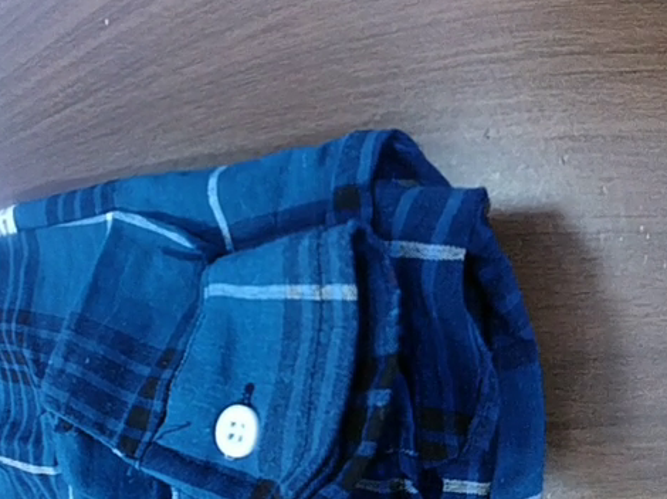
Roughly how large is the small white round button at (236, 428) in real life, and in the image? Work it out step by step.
True size ≈ 1.2 cm
Opposite edges: (236, 404), (236, 457)
Size in the image = 457 - 404 = 53 px
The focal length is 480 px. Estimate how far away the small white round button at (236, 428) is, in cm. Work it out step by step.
Distance = focal length × true size / size in the image = 480 × 1.2 / 53 = 10.9 cm
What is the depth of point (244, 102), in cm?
14.6
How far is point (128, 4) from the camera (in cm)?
16.8
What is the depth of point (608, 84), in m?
0.098
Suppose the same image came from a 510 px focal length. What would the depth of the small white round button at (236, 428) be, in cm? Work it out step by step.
Distance = focal length × true size / size in the image = 510 × 1.2 / 53 = 11.5 cm
